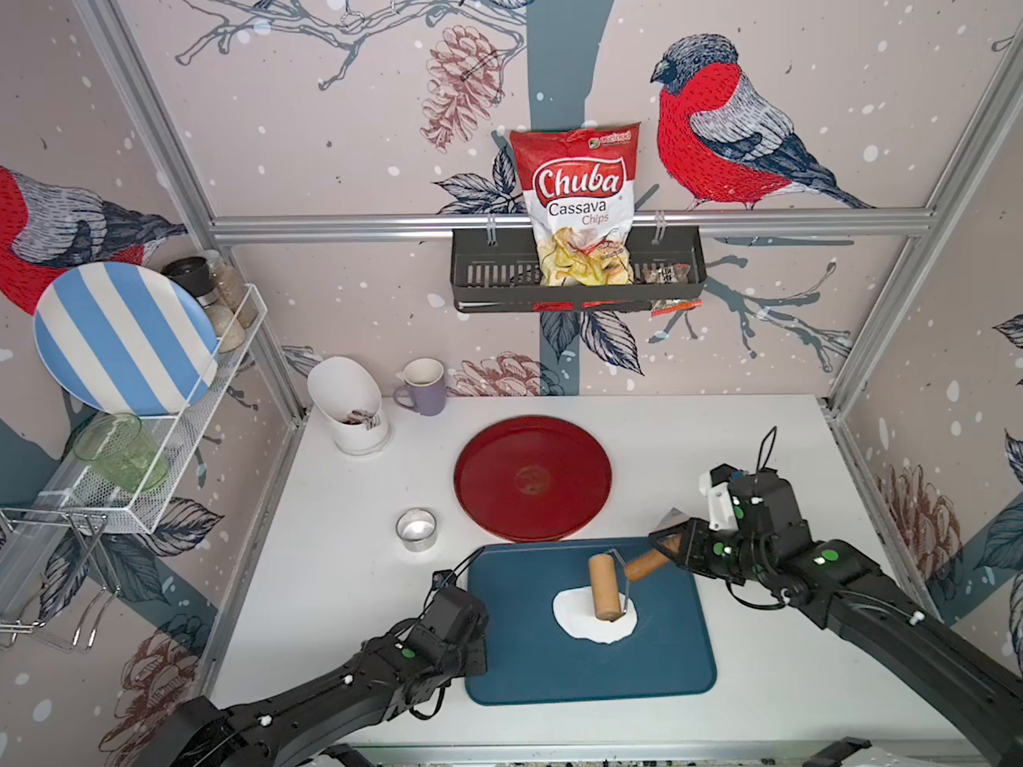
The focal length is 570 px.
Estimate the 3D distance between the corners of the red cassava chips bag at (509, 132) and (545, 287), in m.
0.219
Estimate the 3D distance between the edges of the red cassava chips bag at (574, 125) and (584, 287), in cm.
22.1
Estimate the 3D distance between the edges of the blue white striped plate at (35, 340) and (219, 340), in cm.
20.0
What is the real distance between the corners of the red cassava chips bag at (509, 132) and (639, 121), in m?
0.185
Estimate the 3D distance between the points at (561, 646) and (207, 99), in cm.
96.2
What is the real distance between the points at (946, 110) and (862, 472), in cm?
64.6
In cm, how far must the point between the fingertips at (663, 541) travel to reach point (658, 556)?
3.3
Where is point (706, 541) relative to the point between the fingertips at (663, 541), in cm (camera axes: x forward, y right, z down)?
-9.9, 3.2, -1.5
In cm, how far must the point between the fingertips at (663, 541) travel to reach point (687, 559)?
11.3
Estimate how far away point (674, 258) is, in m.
0.968
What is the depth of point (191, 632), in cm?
92.1
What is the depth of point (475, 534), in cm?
102.9
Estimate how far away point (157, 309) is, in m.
0.770
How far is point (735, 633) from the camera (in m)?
0.899
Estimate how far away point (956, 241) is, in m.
0.941
